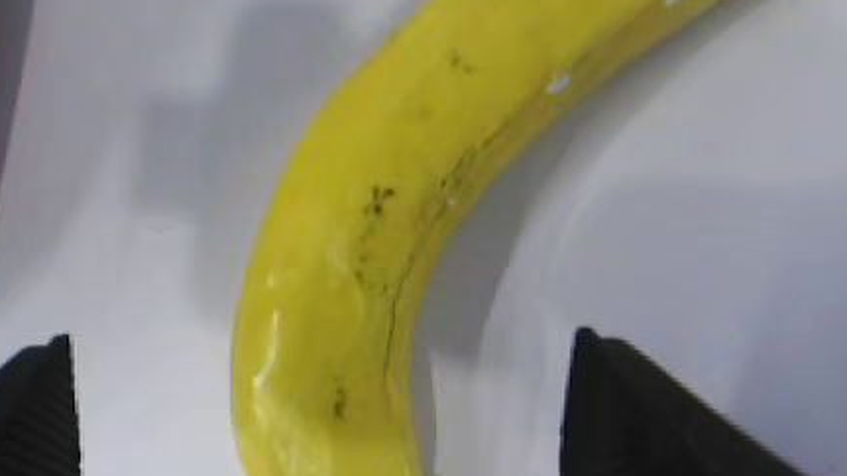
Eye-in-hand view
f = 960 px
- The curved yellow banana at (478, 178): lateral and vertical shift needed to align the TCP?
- Roughly 0.031 metres right and 0.003 metres up.
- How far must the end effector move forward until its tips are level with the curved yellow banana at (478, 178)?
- The curved yellow banana at (478, 178) is 0.063 metres ahead.
